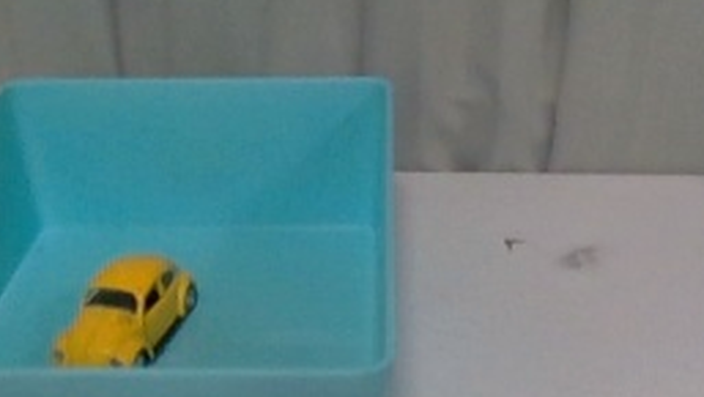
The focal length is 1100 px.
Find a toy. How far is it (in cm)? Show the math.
Location: (141, 297)
Edge pixels: (86, 295), (164, 342)
Size in the image = √((164 - 86)² + (342 - 295)²) = 91 px
True size ≈ 4.5 cm
Distance from the camera = focal length × true size / size in the image = 1100 × 4.5 / 91 = 54.4 cm
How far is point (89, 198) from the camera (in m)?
0.695
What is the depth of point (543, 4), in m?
0.670
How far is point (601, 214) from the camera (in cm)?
74.3
